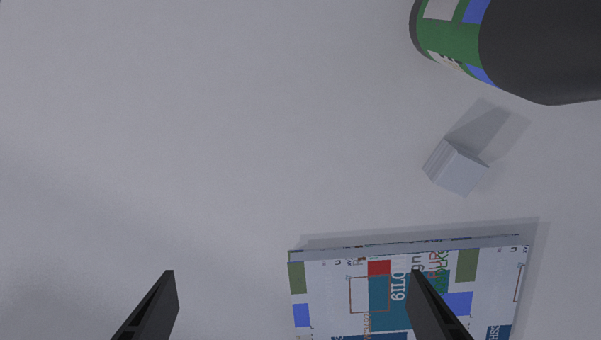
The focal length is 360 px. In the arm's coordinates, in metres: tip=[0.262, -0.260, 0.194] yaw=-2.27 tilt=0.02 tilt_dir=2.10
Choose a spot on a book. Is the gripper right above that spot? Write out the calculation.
Book: at (379, 284)
Where the gripper would land: (294, 144)
Offset right in the picture ≈ 0.065 m
Offset up in the picture ≈ -0.107 m
Picture right, in the arm's axes = (cos(yaw), sin(yaw)) = (cos(-2.27), sin(-2.27)) = (-0.644, -0.765)
Picture up, in the arm's axes = (-sin(yaw), cos(yaw)) = (0.765, -0.644)
Move = offset right * picture right + offset up * picture up = 0.065 * (-0.644, -0.765) + (-0.107) * (0.765, -0.644) = (-0.124, 0.019) m
New position = tip + move = (0.262, -0.260) + (-0.124, 0.019) = (0.138, -0.241) m
Distance to move = sqrt((-0.124)^2 + 0.019^2) = 0.125 m
Lined up (within 0.02 m)? 0.125 >= 0.02, so no
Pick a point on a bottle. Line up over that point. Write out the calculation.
Bottle: at (517, 44)
Where the gripper would land: (294, 144)
Offset right in the picture ≈ 0.068 m
Offset up in the picture ≈ 0.076 m
Picture right, in the arm's axes = (cos(yaw), sin(yaw)) = (cos(-2.27), sin(-2.27)) = (-0.644, -0.765)
Picture up, in the arm's axes = (-sin(yaw), cos(yaw)) = (0.765, -0.644)
Move = offset right * picture right + offset up * picture up = 0.068 * (-0.644, -0.765) + 0.076 * (0.765, -0.644) = (0.014, -0.101) m
New position = tip + move = (0.262, -0.260) + (0.014, -0.101) = (0.276, -0.361) m
Distance to move = sqrt(0.014^2 + (-0.101)^2) = 0.102 m
Lined up to begin with (within 0.02 m)? 0.102 >= 0.02, so no
